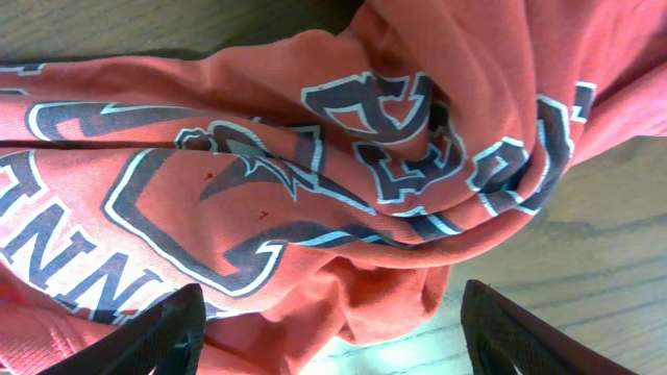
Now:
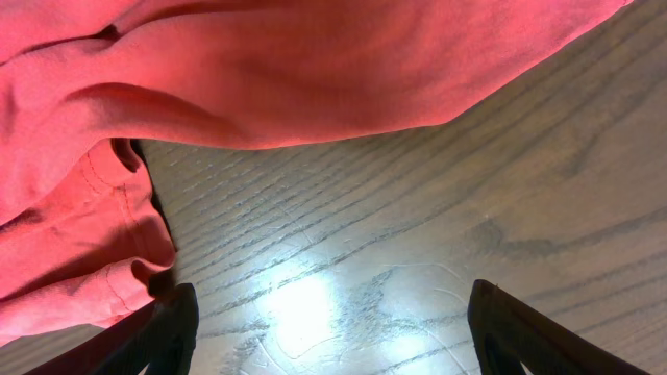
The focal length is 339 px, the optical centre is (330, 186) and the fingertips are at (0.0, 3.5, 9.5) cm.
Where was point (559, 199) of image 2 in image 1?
[607, 184]
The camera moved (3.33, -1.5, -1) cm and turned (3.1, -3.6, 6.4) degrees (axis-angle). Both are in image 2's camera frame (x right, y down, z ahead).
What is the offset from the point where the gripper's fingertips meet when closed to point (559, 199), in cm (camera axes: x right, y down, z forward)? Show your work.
In image 1: (607, 184)
Lens distortion: small
Corrected for the turn = (607, 184) rotated by (-3.1, 3.6, -6.4) degrees = (643, 169)
Parallax in x = 643 - 559 = 84 px
Pixels from centre = 643 - 330 = 313 px
Depth = (focal length * move right - pixels from centre * move ahead) / parallax = (339 * 3.33 - 313 * (-1)) / 84 = (1128.87 - (-313)) / 84 = 1441.87 / 84 = 17.2 cm
Right of the camera ~ 11.8 cm
Down from the camera ~ 0.7 cm
Offset = (right, down, depth) - fingertips = (11.8, 0.7, 17.2) - (0.0, 3.5, 9.5) = (11.8, -2.8, 7.7) cm
Would closing now pinch that exact spot? no
